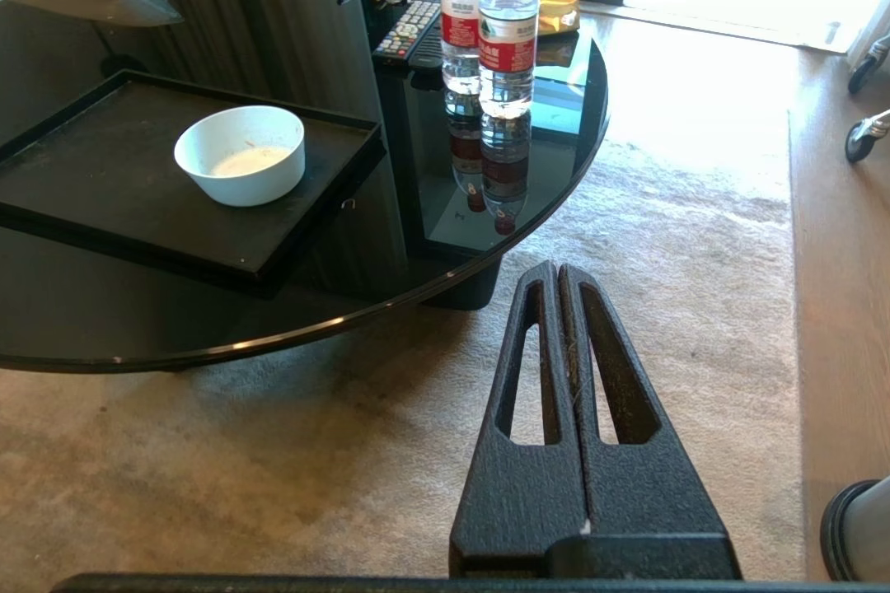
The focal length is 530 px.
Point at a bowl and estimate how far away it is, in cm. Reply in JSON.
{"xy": [241, 147], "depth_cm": 56.7}
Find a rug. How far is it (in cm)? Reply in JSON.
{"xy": [274, 462], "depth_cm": 80.2}
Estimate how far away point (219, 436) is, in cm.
82.4
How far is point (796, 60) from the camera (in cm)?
161.8
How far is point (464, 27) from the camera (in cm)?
60.3
